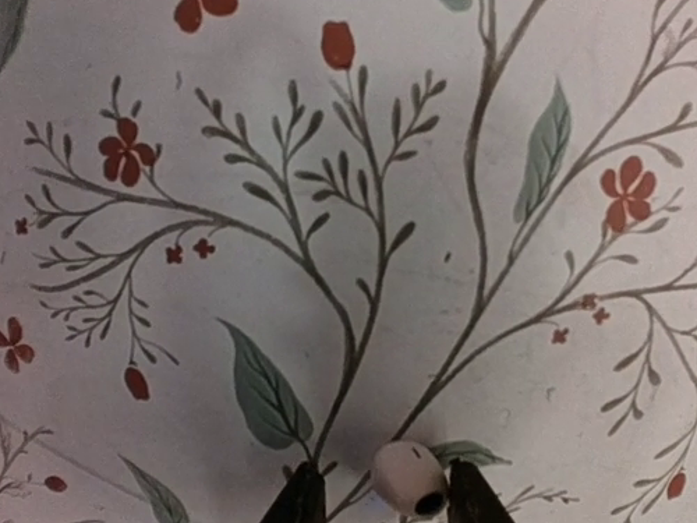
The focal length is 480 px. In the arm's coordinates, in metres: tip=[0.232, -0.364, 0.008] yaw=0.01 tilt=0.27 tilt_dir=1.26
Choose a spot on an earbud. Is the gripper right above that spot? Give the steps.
Earbud: pixel (410, 483)
Spot straight below the gripper: (388, 481)
Offset right in the picture ≈ 0.004 m
Offset up in the picture ≈ 0.004 m
Picture right, in the arm's axes = (cos(yaw), sin(yaw)) = (cos(0.01), sin(0.01)) = (1.000, 0.010)
Picture up, in the arm's axes = (-sin(yaw), cos(yaw)) = (-0.010, 1.000)
Move = offset right × picture right + offset up × picture up = 0.004 × (1.000, 0.010) + 0.004 × (-0.010, 1.000) = (0.004, 0.004) m
Goal = tip + move = (0.232, -0.364) + (0.004, 0.004) = (0.236, -0.360) m
Distance to move = √(0.004² + 0.004²) = 0.006 m
Lined up (within 0.02 m)? 0.006 < 0.02, so yes
